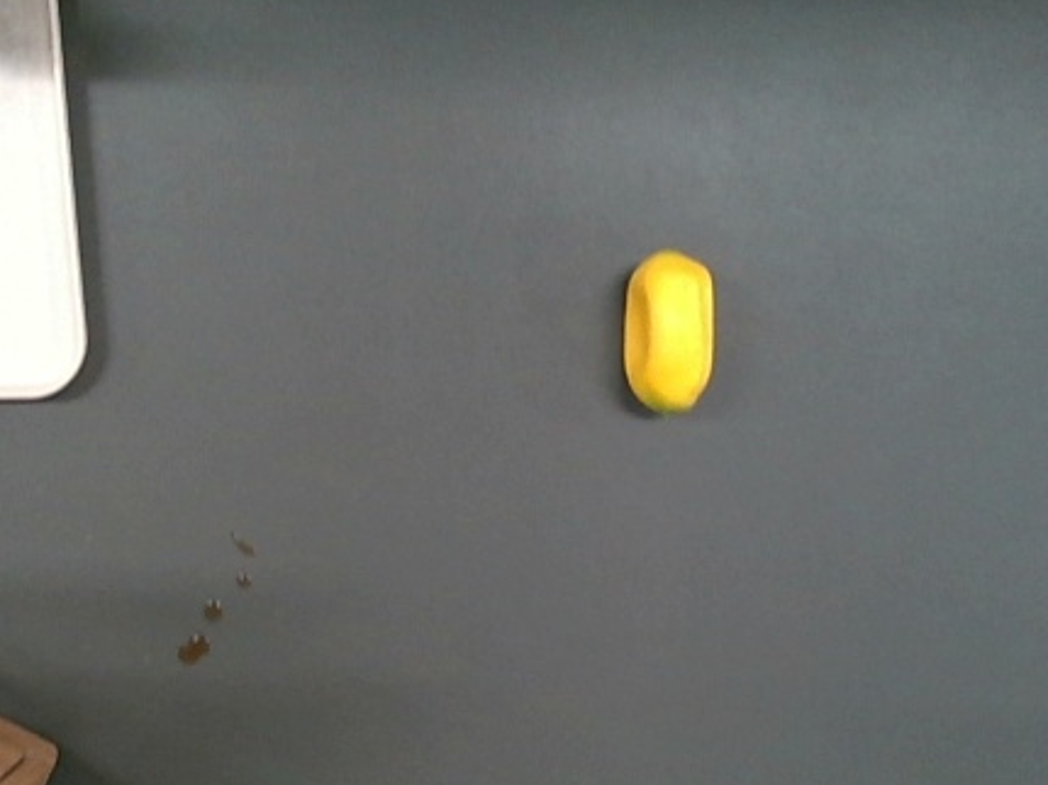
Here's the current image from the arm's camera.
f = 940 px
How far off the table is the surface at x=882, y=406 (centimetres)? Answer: 0.0
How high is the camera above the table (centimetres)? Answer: 53.7
